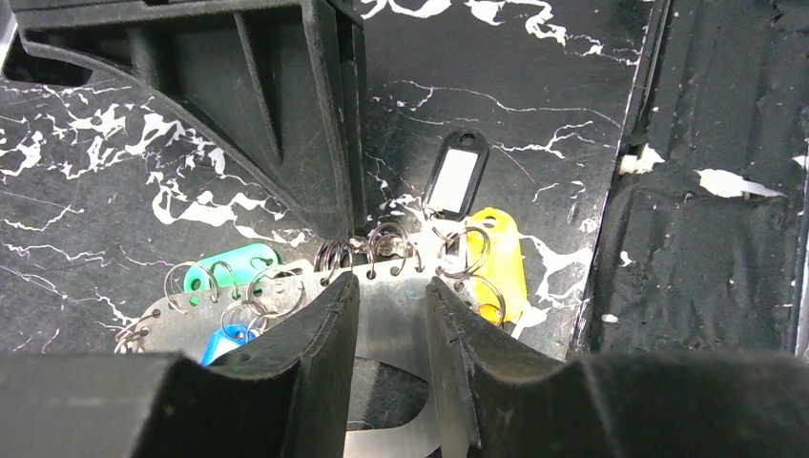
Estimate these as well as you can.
Which way — left or right — should the gripper slide to avoid the white label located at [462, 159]? Answer: left
How far should the white label located at [462, 159] move left/right, up/down and forward/back, in the camera's frame, to reach where the yellow plastic-headed key located at [501, 271] is? [centimetres] Count right and up and forward as positive. Answer: (1.3, -5.0, -2.2)
